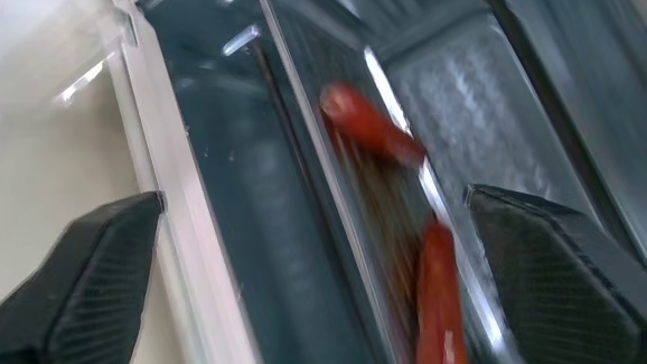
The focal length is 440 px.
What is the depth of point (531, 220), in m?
0.076
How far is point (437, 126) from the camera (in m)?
0.375
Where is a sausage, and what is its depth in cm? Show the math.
Pixel: (441, 353)
Endpoints: (419, 328), (461, 328)
Size in pixels = 461 - 419 = 42 px
Real size ~ 1.9 cm
Distance = focal length * real size / size in pixels = 440 * 1.9 / 42 = 19.9 cm
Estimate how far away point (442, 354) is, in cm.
18.1
